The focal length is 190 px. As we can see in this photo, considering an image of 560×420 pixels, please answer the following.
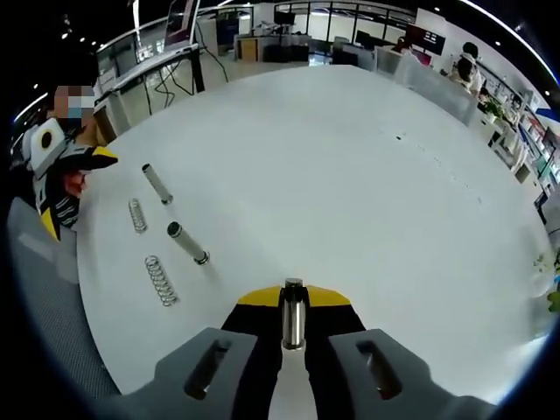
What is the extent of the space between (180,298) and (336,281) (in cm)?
14.3

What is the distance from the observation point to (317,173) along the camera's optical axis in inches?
8.96

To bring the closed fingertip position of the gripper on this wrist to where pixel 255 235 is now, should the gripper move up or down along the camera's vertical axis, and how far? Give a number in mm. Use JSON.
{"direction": "up", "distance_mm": 35}

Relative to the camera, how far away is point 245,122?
1.004ft

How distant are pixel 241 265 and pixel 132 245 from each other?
14.3 centimetres

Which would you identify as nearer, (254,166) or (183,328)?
(183,328)

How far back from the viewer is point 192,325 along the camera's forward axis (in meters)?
0.121

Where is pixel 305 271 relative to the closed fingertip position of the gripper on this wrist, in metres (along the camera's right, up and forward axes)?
(0.012, 0.005, 0.031)

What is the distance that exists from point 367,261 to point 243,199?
146mm

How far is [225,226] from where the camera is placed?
0.181m

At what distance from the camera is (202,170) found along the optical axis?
23.0 centimetres

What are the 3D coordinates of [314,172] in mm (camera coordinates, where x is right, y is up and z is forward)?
(34, 44, 228)

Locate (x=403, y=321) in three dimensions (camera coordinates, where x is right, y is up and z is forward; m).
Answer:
(0.108, -0.106, 0.122)

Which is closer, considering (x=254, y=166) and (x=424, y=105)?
(x=254, y=166)

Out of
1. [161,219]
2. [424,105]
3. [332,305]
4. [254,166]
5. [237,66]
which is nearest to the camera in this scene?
[332,305]

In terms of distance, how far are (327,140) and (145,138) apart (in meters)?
0.373

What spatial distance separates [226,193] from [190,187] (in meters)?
0.053

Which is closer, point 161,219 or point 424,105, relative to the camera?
point 161,219

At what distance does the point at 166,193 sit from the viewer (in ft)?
0.626

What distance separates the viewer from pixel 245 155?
24.8 cm

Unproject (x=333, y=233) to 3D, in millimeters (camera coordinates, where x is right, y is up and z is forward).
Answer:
(46, -25, 179)

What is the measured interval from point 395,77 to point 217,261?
1141 mm

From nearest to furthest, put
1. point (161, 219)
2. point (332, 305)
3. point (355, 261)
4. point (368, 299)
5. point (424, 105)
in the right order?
point (332, 305) < point (368, 299) < point (355, 261) < point (161, 219) < point (424, 105)

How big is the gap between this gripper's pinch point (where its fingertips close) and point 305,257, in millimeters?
44

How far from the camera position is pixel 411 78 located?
24.33 inches

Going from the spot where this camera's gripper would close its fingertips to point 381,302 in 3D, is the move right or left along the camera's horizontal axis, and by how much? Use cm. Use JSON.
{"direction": "right", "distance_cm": 8.1}

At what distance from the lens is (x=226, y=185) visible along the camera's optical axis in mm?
214
